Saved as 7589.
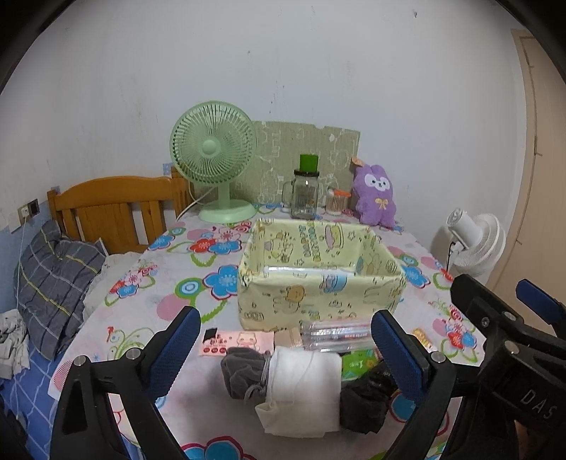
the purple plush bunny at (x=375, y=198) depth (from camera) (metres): 0.603
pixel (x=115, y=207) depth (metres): 0.682
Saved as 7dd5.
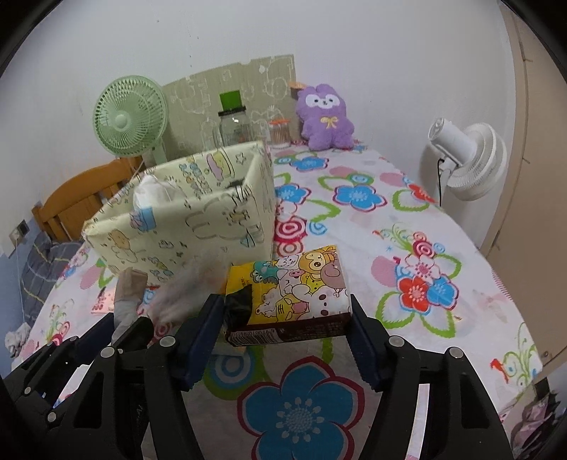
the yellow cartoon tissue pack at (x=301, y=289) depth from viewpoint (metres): 0.106
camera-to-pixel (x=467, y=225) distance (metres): 0.869
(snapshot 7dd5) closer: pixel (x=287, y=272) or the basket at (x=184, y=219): pixel (x=287, y=272)
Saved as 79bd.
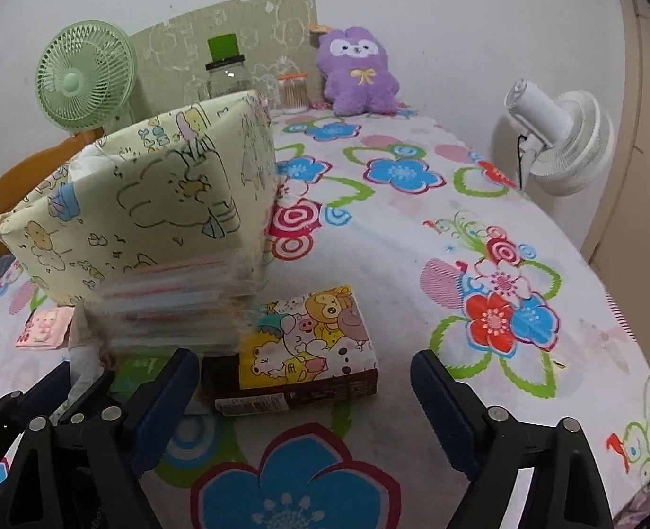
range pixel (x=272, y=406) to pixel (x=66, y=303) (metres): 0.194
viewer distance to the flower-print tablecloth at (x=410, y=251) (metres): 0.188
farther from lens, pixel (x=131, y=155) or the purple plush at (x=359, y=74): purple plush at (x=359, y=74)
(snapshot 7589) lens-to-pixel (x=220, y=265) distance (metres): 0.397
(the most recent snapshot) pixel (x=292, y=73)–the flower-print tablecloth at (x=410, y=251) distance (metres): 0.537
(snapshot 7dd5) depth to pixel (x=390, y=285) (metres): 0.181
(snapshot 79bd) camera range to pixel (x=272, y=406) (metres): 0.111
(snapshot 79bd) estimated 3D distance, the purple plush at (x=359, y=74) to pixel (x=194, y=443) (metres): 0.534
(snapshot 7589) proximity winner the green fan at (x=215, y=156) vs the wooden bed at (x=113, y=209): green fan
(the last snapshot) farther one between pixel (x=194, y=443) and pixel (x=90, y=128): pixel (x=90, y=128)
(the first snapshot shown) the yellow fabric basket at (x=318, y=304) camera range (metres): 0.238
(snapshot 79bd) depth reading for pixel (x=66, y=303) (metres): 0.164
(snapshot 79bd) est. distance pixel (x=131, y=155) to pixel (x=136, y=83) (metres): 0.456
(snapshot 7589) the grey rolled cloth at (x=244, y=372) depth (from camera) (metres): 0.175
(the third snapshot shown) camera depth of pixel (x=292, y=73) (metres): 0.525
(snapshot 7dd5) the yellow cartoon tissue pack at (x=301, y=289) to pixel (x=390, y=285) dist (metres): 0.117
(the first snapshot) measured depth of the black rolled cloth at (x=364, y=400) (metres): 0.155
